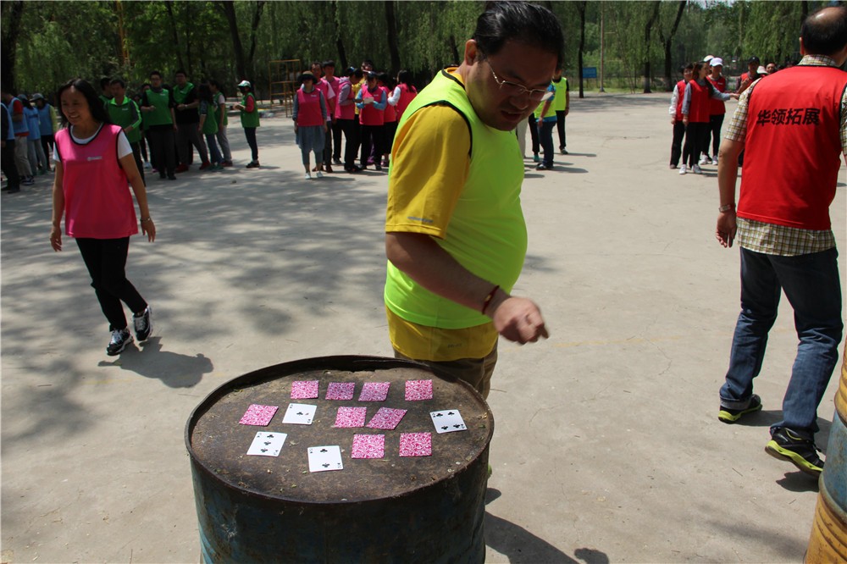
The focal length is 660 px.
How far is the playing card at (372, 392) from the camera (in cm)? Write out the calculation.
Opposite edges: (360, 392), (388, 392)
Real span ≈ 8.5 cm
Span in pixels = 388 - 360 = 28 px
Depth = focal length * real span / span in pixels = 660 * 8.5 / 28 = 200.4 cm
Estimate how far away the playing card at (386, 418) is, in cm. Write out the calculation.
Opposite edges: (366, 426), (406, 410)
Real span ≈ 12.2 cm
Span in pixels = sqrt((406 - 366)^2 + (426 - 410)^2) = 43 px
Depth = focal length * real span / span in pixels = 660 * 12.2 / 43 = 187.3 cm
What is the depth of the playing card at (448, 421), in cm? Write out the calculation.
Opposite edges: (432, 423), (463, 419)
Real span ≈ 8.7 cm
Span in pixels = sqrt((463 - 432)^2 + (423 - 419)^2) = 31 px
Depth = focal length * real span / span in pixels = 660 * 8.7 / 31 = 185.2 cm
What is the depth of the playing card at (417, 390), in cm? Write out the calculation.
Opposite edges: (404, 390), (432, 390)
Real span ≈ 8.5 cm
Span in pixels = 432 - 404 = 28 px
Depth = focal length * real span / span in pixels = 660 * 8.5 / 28 = 200.4 cm
